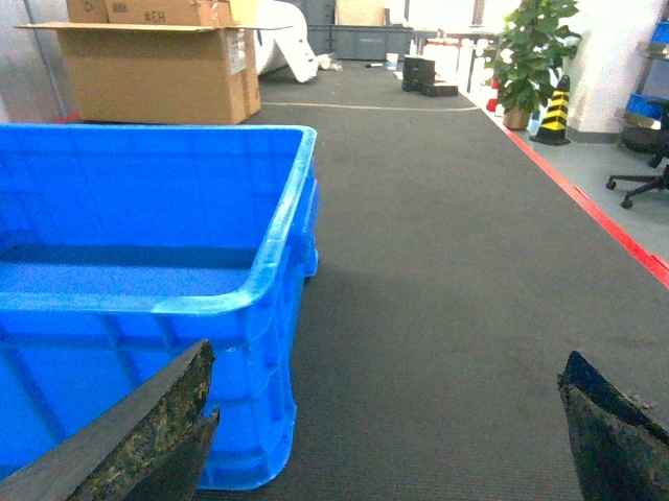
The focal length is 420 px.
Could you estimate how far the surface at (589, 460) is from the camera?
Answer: 8.8 centimeters
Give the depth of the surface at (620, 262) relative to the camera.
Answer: 56.5 centimeters
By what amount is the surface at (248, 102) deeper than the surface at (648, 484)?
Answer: 116.6 centimeters
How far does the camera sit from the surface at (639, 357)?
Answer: 40.8 centimeters
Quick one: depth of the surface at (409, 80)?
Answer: 174.5 centimeters
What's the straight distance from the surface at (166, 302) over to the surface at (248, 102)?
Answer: 116.1 centimeters
